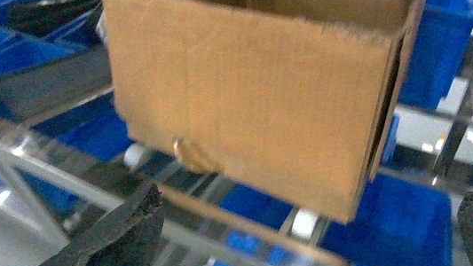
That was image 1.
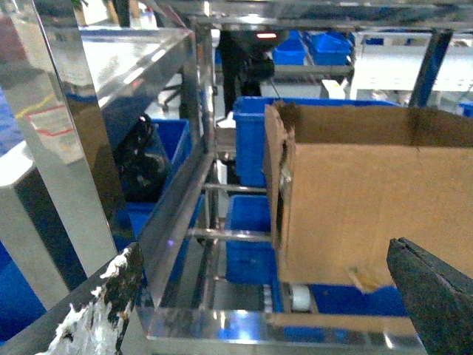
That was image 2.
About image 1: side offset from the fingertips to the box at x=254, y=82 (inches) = left: 1.3
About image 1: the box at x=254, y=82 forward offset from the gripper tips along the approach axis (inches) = 8.7
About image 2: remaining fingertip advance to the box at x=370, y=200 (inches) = 7.7
